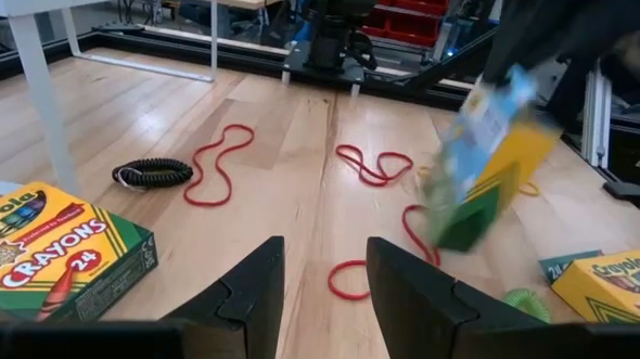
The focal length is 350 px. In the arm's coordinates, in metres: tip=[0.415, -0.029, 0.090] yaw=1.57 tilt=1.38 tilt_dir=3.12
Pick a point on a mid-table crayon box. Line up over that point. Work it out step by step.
Mid-table crayon box: at (48, 257)
Where the gripper would land: below the picture
Gap right in the picture ≈ -0.130 m
Gap up in the picture ≈ 0.051 m
Picture right, in the arm's axes = (cos(yaw), sin(yaw)) = (cos(1.57), sin(1.57)) = (0.001, 1.000)
Picture up, in the arm's axes = (-sin(yaw), cos(yaw)) = (-1.000, 0.001)
Move = gap right × picture right + gap up × picture up = -0.130 × (0.001, 1.000) + 0.051 × (-1.000, 0.001) = (-0.051, -0.130) m
New position = tip + move = (0.415, -0.029) + (-0.051, -0.130) = (0.364, -0.159) m
Distance to move = √((-0.051)² + (-0.130)²) = 0.140 m
Already lined up (within 0.02 m)? 0.140 ≥ 0.02, so no
